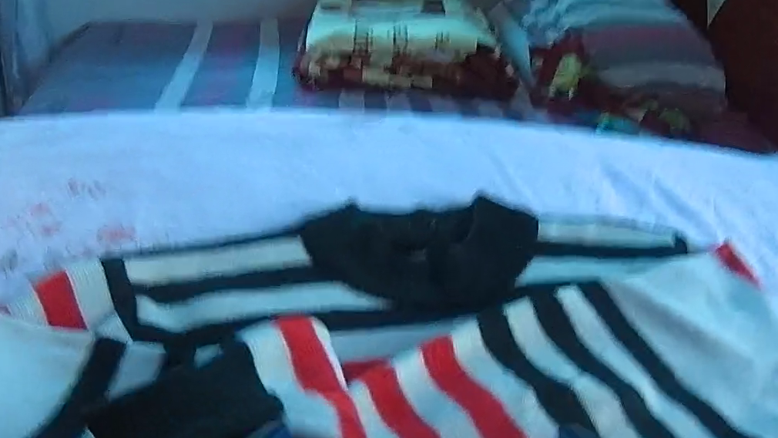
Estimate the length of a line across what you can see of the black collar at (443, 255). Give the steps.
Physical span: about 13.8 cm
Edges: (314, 264), (533, 249)
Apparent span = sqrt((533 - 314)^2 + (264 - 249)^2) = 220 px
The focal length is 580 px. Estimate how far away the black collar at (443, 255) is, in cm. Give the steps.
Depth = focal length * physical span / apparent span = 580 * 13.8 / 220 = 36.4 cm
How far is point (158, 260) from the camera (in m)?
0.301
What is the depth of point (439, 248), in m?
0.352
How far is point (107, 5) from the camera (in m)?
1.454
